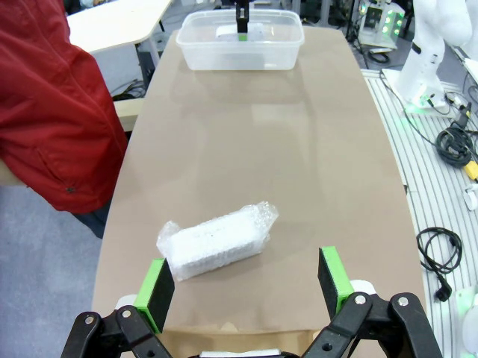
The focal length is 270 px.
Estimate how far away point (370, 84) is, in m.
0.865
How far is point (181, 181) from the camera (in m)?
0.526
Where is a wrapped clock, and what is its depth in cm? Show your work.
Position in the image: (217, 240)
Endpoints: (163, 255), (278, 214)
Size in pixels = sqrt((278 - 163)^2 + (255 - 214)^2) = 122 px
True size: about 17.7 cm
Depth = focal length * true size / size in pixels = 270 * 17.7 / 122 = 39.2 cm
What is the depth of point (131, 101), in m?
1.678
